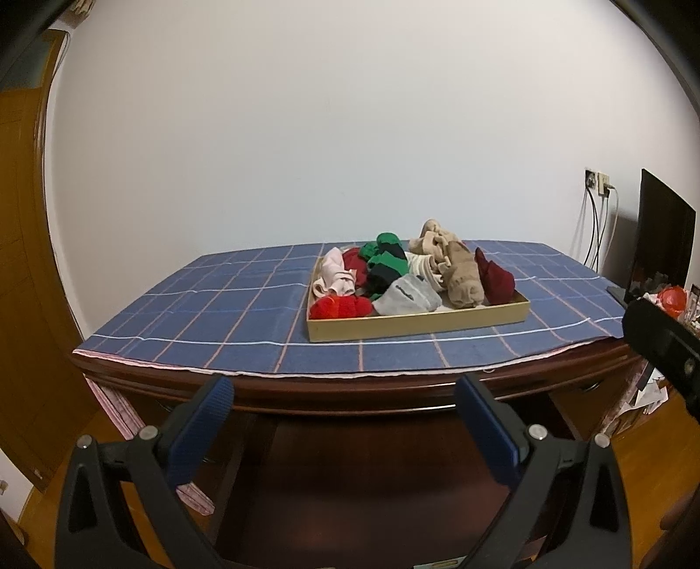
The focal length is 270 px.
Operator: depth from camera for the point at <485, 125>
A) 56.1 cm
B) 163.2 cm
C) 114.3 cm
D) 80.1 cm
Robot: A
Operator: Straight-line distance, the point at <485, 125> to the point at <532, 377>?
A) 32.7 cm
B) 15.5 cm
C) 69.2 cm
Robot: C
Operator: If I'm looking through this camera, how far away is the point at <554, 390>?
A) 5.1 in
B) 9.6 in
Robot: B
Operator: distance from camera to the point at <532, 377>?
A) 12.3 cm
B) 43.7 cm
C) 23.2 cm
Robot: C
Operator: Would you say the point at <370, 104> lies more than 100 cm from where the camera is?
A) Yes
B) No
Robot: B
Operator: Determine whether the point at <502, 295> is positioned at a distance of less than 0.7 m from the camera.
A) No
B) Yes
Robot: B
